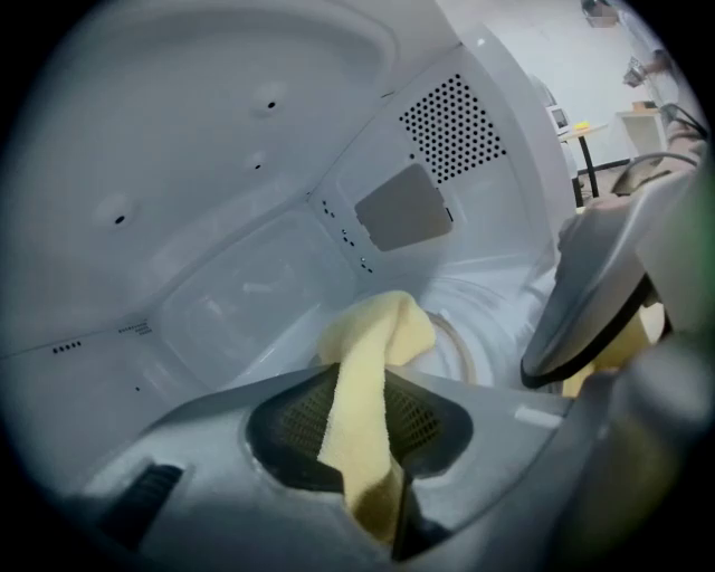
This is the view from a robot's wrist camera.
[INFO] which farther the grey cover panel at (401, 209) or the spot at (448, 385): The grey cover panel at (401, 209).
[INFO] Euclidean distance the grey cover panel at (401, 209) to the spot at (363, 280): 14 cm.
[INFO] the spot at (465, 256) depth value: 14 cm.
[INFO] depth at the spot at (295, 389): 7 cm.
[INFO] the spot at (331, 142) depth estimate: 13 cm.
